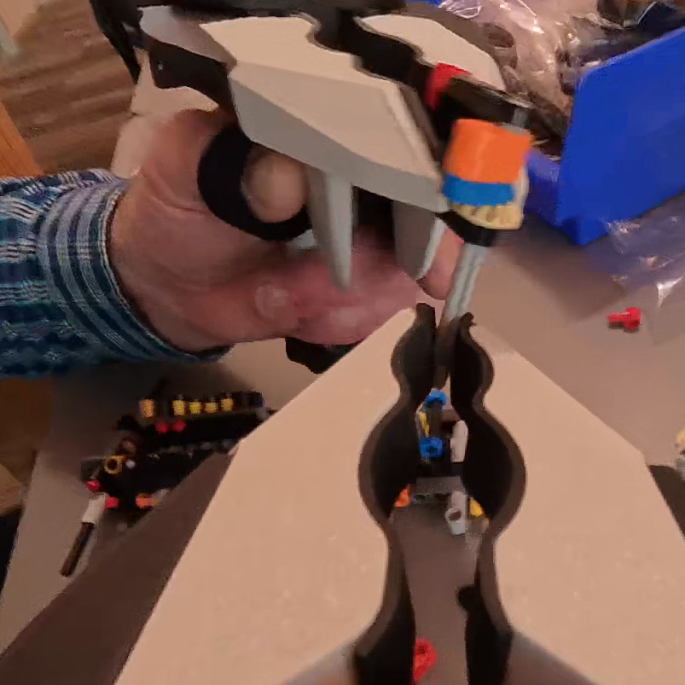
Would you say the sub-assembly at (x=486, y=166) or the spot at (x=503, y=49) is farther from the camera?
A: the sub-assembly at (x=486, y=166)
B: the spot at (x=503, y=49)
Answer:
B
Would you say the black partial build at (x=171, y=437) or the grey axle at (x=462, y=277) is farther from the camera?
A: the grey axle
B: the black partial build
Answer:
B
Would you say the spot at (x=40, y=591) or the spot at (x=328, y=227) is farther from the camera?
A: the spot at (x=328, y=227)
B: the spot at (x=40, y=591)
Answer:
B
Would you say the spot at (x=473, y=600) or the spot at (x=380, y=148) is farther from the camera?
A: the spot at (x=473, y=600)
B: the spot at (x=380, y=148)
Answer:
A
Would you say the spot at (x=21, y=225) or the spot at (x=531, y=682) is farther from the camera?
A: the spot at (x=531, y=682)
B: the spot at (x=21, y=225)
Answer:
B
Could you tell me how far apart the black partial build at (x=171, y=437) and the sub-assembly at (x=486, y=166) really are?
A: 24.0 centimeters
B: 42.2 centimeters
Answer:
A
